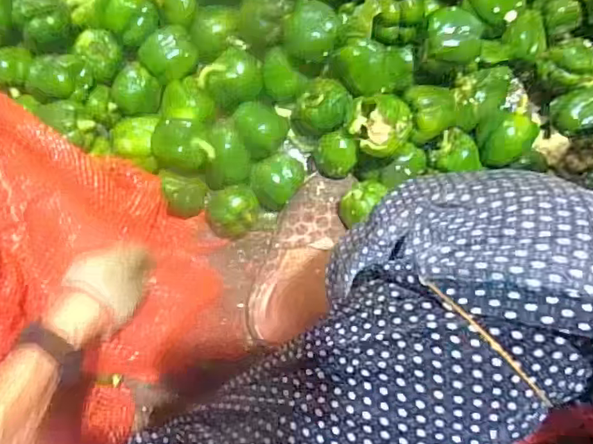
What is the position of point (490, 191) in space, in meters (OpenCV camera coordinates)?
(0.096, -0.016, 0.276)

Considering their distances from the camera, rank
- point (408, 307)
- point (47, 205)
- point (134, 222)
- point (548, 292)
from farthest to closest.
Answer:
point (134, 222) > point (47, 205) > point (408, 307) > point (548, 292)

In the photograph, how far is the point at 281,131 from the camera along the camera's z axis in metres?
0.649

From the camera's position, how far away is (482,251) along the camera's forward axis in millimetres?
259

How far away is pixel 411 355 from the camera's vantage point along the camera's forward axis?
10.19 inches

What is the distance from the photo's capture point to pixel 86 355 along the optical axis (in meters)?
0.514

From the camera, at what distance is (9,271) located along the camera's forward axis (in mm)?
535

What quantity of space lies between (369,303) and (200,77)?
41.2cm

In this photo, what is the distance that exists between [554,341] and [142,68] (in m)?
0.539

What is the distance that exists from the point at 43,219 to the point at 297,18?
1.217 ft

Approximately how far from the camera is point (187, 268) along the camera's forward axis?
1.993ft

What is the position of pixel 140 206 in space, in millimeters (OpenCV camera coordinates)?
(-179, -18, 562)

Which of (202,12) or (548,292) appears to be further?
(202,12)

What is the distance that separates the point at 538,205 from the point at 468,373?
3.37 inches

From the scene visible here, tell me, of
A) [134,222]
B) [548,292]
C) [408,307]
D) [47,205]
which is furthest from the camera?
[134,222]

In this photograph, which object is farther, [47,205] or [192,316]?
[192,316]

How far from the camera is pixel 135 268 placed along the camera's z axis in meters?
0.492

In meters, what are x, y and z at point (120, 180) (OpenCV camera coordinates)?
(-0.202, -0.047, 0.564)

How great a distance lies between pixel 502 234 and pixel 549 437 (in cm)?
46.2

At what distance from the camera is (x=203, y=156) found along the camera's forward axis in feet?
1.880

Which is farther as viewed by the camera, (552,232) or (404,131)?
(404,131)

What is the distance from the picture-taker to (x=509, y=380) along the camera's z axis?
0.248m

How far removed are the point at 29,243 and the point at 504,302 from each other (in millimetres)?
455
